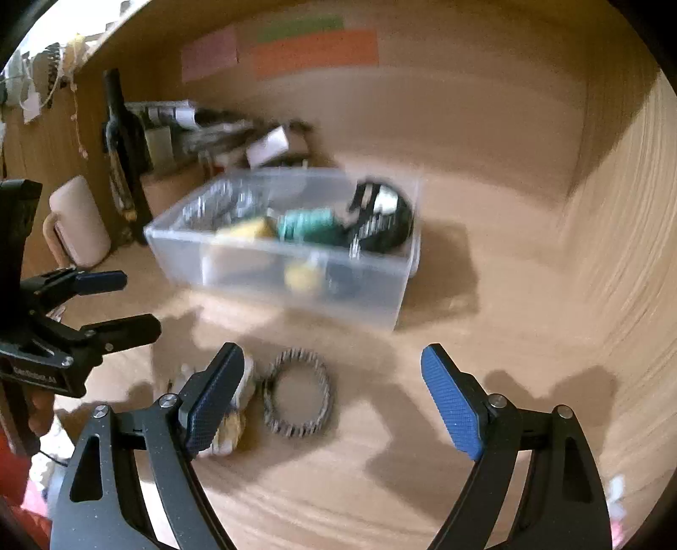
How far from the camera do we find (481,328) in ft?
0.676

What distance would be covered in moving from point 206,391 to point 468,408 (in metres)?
0.085

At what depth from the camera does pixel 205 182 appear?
31.8cm

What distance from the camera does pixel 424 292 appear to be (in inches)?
9.58

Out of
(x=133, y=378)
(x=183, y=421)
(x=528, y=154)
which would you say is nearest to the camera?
(x=183, y=421)

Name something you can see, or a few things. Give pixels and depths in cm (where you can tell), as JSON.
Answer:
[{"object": "striped black-and-white scrunchie", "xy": [296, 398], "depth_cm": 17.1}, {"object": "pale pink mug", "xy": [78, 222]}, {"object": "green scrunchie", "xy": [311, 224], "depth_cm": 20.8}, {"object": "clear plastic bin", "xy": [296, 271]}]

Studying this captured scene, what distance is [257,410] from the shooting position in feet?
0.540

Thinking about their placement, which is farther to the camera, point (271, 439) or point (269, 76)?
point (269, 76)

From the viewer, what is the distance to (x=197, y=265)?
22.7cm

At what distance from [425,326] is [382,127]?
0.951 feet

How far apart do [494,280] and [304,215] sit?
213 mm

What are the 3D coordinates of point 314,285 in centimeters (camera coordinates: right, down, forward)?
(-1.4, 0.3, 19.8)

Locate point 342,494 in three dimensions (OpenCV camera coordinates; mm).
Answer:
(6, 129, 120)

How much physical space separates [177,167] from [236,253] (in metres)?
0.175

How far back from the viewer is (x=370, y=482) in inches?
4.91

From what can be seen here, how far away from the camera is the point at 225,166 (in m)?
0.337

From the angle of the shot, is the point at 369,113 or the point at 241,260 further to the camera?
the point at 369,113

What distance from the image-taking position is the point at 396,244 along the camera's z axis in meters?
0.176
